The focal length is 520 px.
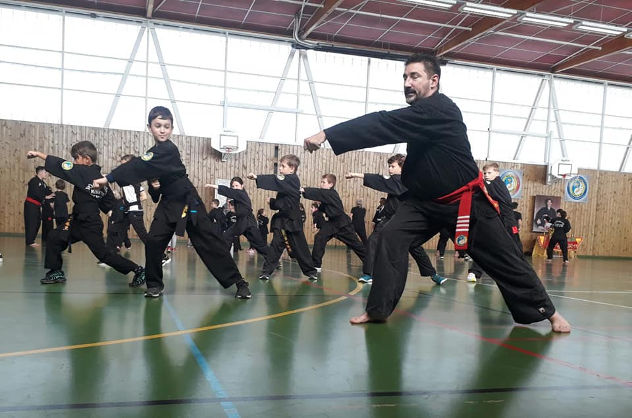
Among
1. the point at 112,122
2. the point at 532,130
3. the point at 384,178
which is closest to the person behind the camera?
the point at 384,178

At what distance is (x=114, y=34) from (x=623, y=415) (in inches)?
651

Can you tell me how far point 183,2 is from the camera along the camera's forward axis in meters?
14.9

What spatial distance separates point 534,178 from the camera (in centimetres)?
1922

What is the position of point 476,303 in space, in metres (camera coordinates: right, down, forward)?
(1.60, 0.95, 5.16)

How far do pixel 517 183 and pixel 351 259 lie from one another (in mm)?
9740

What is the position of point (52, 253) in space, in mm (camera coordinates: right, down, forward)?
(-2745, 466, 5371)

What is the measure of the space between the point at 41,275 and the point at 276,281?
2741 mm

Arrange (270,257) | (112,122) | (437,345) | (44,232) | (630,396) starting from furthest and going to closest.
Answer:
1. (112,122)
2. (44,232)
3. (270,257)
4. (437,345)
5. (630,396)

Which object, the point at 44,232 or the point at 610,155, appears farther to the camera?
the point at 610,155

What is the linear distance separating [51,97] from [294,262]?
10.00m

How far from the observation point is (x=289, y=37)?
54.7 feet

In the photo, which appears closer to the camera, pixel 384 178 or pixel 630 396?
pixel 630 396

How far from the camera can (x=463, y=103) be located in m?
18.7

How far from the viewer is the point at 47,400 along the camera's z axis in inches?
78.7

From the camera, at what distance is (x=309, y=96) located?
1734 cm

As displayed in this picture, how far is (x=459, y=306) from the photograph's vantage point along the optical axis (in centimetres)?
490

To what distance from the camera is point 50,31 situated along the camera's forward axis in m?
15.1

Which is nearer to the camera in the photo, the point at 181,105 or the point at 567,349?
the point at 567,349

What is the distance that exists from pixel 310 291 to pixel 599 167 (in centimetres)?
1820

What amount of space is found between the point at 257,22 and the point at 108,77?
4.81 metres

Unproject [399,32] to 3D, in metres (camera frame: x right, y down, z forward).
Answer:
(2.63, -5.58, 16.31)

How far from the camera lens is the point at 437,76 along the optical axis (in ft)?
11.8
